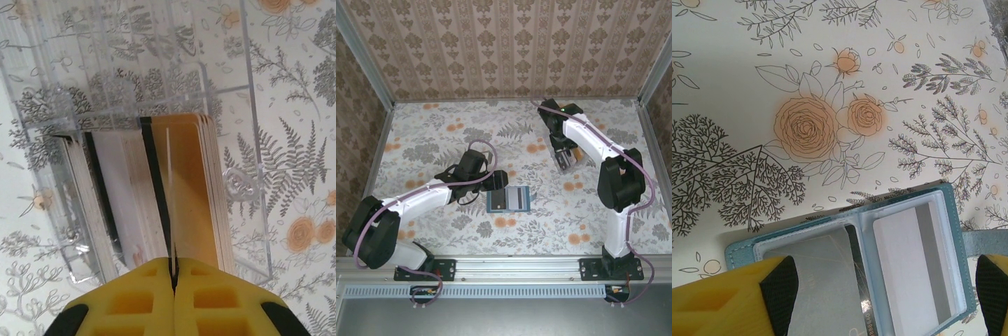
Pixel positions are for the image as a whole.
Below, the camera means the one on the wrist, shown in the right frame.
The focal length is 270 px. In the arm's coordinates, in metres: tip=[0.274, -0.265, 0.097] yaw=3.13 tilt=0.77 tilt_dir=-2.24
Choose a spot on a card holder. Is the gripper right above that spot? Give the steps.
Card holder: at (913, 259)
Going straight down, the gripper lands at: (820, 244)
Gap right in the picture ≈ 0.065 m
Gap up in the picture ≈ -0.015 m
Picture right, in the arm's axes = (cos(yaw), sin(yaw)) = (cos(3.13), sin(3.13)) = (-1.000, 0.012)
Picture up, in the arm's axes = (-sin(yaw), cos(yaw)) = (-0.012, -1.000)
Move = gap right · picture right + gap up · picture up = 0.065 · (-1.000, 0.012) + (-0.015) · (-0.012, -1.000) = (-0.065, 0.016) m
Target = tip + move = (0.274, -0.265) + (-0.065, 0.016) = (0.209, -0.249) m
Length of the move = √((-0.065)² + 0.016²) = 0.067 m
Lined up (within 0.02 m)? 0.067 ≥ 0.02, so no
